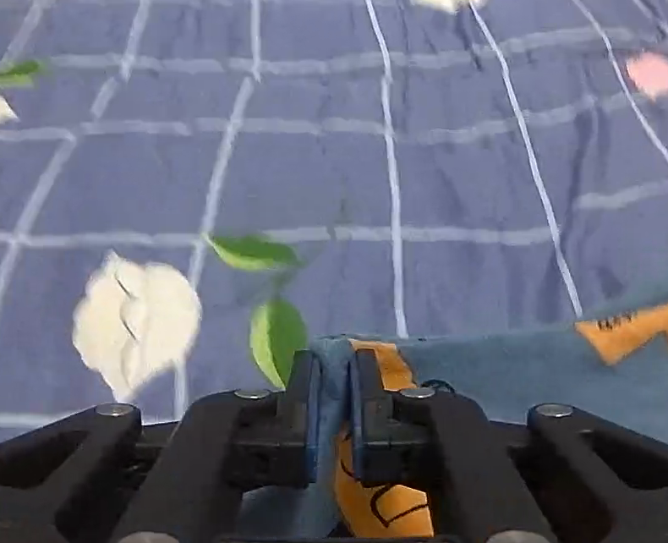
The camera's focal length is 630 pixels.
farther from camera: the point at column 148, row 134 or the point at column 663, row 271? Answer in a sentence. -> The more distant is the point at column 148, row 134.
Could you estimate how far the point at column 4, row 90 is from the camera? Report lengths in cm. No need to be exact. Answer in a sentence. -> The point at column 4, row 90 sits about 27 cm away.
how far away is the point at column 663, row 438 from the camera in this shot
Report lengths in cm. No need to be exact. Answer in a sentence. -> It's about 17 cm away.
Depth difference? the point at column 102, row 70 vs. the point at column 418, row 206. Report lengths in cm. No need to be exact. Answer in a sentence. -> Depth difference is 5 cm.
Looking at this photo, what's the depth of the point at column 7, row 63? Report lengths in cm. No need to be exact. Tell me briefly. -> Approximately 29 cm.
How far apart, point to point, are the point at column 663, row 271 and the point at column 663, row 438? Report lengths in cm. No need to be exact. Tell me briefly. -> Estimated: 7 cm.
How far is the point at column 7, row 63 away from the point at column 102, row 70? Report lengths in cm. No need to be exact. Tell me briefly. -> Estimated: 6 cm.
